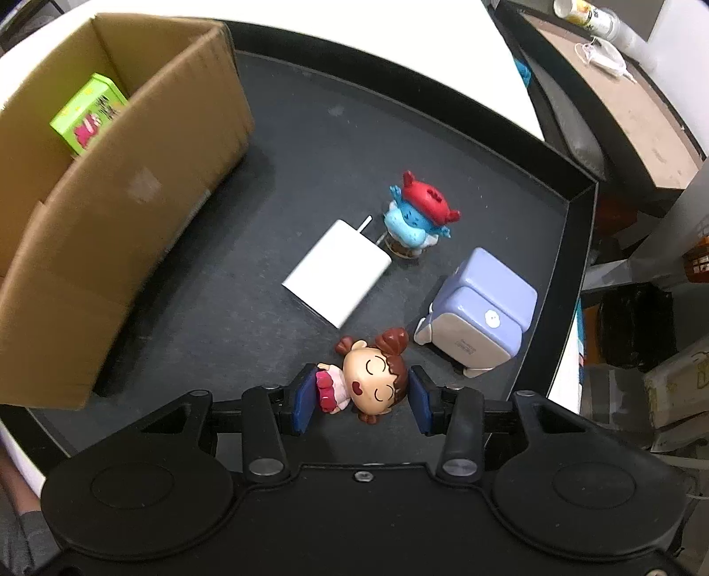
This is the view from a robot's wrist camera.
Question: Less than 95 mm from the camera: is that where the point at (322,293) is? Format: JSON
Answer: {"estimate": false}

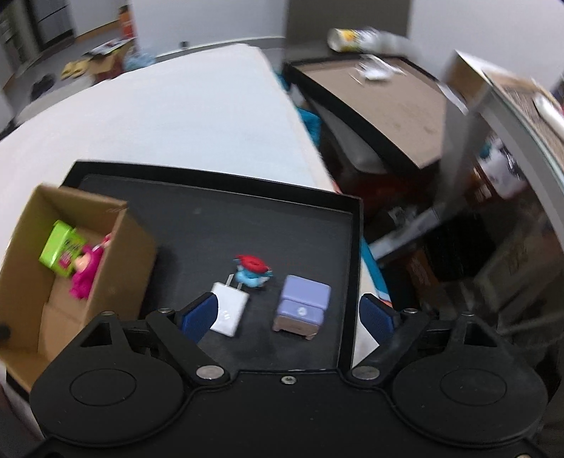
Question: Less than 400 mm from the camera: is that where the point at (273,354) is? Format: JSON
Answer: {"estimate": true}

